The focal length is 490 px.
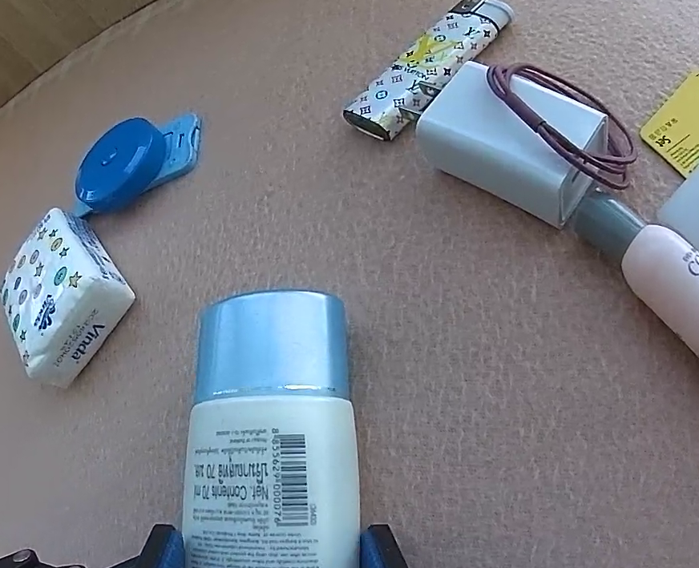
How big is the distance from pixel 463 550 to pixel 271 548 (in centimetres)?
4.9

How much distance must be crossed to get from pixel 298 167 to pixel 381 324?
74 millimetres

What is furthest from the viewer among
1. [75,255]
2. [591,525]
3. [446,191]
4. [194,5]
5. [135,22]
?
[135,22]

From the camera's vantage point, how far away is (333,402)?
0.12 meters

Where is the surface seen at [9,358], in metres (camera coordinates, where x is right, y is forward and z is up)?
(-0.184, 0.222, -0.031)

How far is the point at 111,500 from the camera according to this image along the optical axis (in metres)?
0.16

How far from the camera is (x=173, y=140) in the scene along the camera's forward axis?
0.22 meters

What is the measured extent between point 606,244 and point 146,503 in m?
0.17

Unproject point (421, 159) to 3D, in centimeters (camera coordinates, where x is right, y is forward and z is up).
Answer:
(2.5, 16.2, 4.3)

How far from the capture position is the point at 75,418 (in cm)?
18.0

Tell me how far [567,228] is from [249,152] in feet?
0.41

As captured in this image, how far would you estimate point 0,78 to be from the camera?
390 mm

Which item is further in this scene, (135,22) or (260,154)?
(135,22)

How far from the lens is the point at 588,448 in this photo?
4.24 inches

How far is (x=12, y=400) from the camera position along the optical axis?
0.21m

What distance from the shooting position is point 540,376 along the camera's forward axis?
0.12 metres

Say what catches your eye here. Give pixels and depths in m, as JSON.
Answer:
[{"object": "white bottle", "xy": [271, 496], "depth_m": 0.104}]

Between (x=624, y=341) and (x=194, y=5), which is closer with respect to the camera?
(x=624, y=341)
